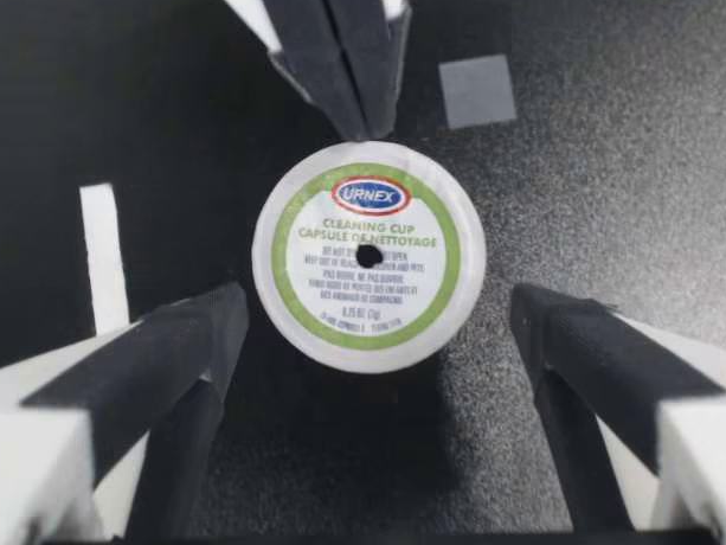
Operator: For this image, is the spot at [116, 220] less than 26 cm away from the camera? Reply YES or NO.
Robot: YES
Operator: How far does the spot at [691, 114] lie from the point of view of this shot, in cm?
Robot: around 19.4 cm
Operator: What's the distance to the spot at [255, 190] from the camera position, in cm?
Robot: around 19.5 cm
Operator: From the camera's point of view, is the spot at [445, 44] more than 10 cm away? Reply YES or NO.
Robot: YES
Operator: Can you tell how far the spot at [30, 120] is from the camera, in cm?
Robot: around 19.9 cm
